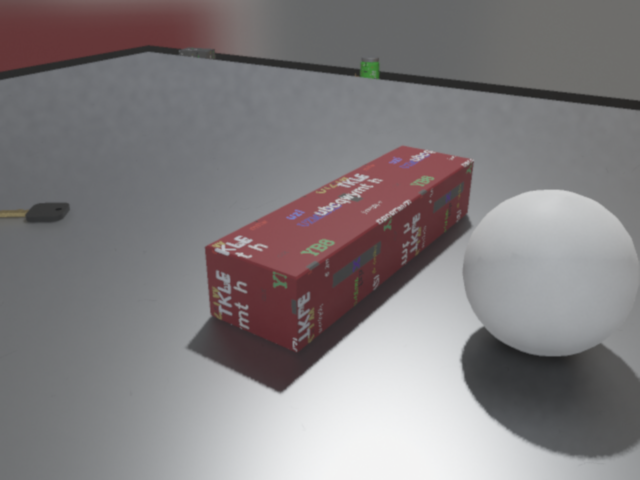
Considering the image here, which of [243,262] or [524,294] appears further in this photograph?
[243,262]

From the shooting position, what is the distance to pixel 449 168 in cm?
35.6

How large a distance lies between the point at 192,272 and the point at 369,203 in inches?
3.83

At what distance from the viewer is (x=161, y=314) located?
0.924 feet

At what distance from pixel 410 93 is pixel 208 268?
0.481 m

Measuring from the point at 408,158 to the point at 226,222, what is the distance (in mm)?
116

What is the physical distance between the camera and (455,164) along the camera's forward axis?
1.188ft

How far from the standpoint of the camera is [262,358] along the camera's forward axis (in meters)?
0.253

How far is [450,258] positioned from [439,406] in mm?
120

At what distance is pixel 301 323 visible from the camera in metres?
0.252

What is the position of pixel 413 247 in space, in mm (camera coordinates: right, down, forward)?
(50, 4, 329)

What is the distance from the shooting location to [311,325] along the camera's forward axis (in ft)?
0.850

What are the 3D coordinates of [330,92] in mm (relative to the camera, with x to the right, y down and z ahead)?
(12, -166, 693)

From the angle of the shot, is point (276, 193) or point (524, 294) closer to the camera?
point (524, 294)

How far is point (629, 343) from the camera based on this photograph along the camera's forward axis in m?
0.263

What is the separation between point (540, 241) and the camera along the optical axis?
0.222m

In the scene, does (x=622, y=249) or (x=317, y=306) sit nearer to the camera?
(x=622, y=249)

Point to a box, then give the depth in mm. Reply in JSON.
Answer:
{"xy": [334, 244], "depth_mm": 266}
